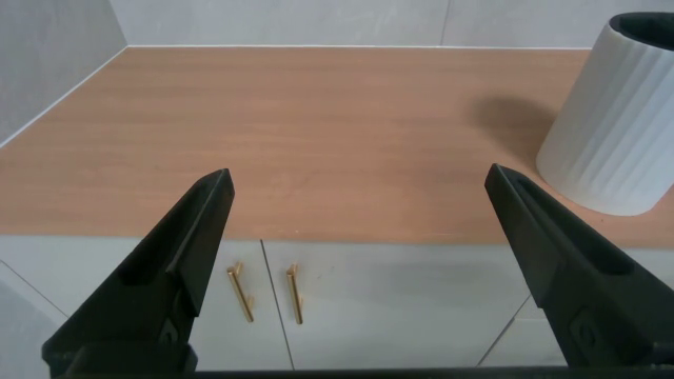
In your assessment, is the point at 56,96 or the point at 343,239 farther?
the point at 56,96

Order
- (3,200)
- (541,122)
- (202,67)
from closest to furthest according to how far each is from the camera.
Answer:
(3,200) → (541,122) → (202,67)

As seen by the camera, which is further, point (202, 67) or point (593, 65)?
point (202, 67)

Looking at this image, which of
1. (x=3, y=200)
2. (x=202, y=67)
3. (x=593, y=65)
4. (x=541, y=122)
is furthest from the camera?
(x=202, y=67)

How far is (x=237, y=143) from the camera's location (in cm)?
50.4

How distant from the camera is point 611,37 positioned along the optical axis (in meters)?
0.329

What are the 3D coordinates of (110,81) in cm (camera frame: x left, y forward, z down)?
(44.2, 66.7, -21.7)

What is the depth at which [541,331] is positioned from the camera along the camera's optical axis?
61.5 centimetres

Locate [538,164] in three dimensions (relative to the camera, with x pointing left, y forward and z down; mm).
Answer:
(-271, 451, -36)

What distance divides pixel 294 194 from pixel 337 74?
1.152 feet

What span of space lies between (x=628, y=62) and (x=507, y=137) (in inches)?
7.93

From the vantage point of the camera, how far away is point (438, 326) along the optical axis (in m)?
0.587

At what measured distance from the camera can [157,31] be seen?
0.773 metres

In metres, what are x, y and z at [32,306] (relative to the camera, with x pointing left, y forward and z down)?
(0.483, 0.538, 0.184)

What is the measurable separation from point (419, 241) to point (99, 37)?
30.47 inches

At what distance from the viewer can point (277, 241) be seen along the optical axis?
39.4cm

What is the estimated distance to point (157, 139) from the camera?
0.516 m

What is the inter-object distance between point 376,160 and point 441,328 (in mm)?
335

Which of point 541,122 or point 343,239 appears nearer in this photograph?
point 343,239

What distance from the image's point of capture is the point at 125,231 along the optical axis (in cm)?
38.8

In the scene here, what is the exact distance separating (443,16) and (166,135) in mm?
620

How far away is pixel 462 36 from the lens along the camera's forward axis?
0.773 metres

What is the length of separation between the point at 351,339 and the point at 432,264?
0.959 ft
